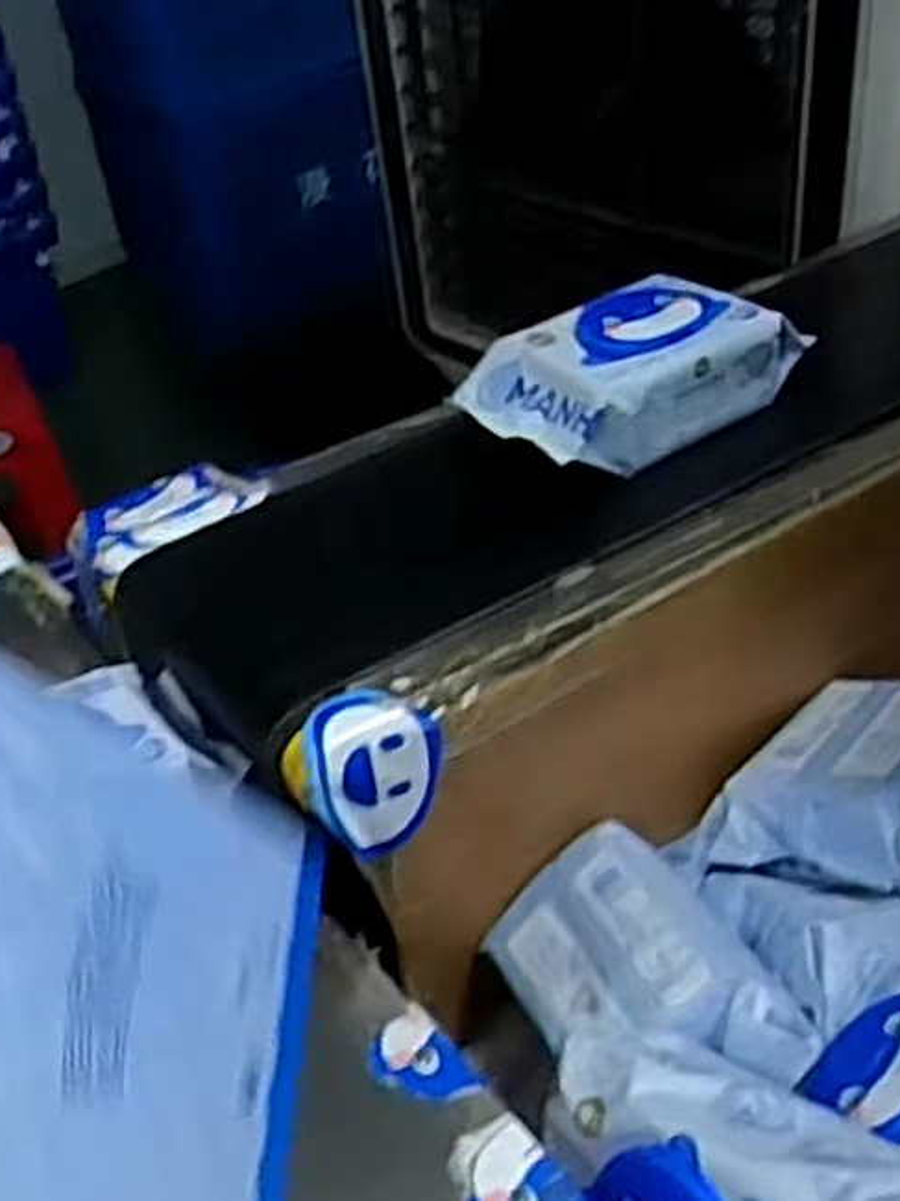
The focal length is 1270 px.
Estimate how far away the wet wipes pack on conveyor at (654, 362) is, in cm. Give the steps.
Endpoints: (497, 435), (783, 315)
True size: about 20.8 cm
Apparent size = sqrt((783 - 497)^2 + (435 - 315)^2) = 310 px
Distance = focal length * true size / apparent size = 1270 * 20.8 / 310 = 85.2 cm
